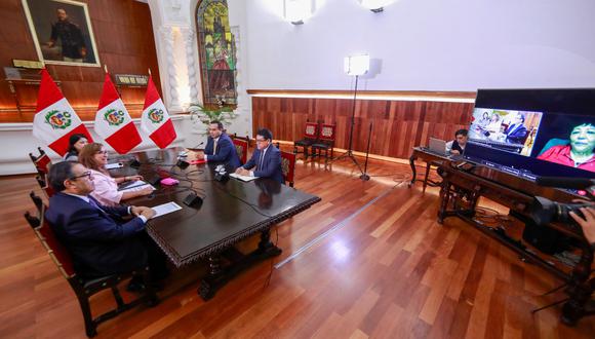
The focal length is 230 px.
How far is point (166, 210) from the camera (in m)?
1.674
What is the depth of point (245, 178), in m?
2.332
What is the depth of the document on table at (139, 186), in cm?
208.2
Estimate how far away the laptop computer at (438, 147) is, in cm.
358.2
